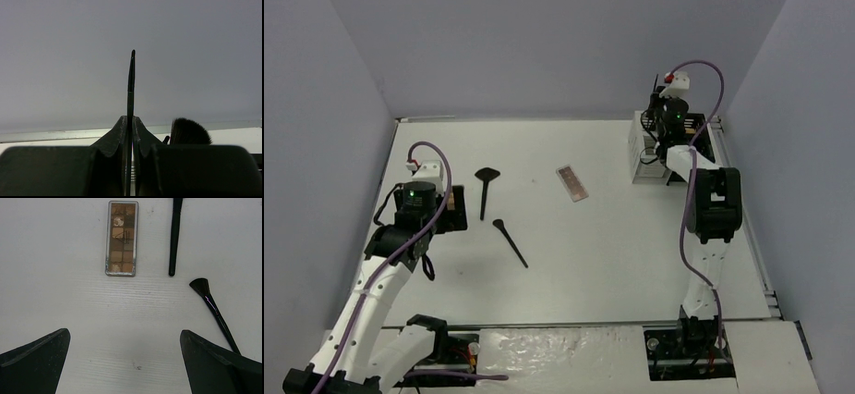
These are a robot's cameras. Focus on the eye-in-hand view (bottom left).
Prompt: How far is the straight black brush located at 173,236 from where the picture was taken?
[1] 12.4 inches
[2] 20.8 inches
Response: 1

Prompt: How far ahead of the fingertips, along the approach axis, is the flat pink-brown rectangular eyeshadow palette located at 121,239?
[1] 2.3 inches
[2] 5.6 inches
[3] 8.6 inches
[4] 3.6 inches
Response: 3

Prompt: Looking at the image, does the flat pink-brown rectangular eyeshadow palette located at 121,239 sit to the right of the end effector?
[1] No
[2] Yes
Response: 1

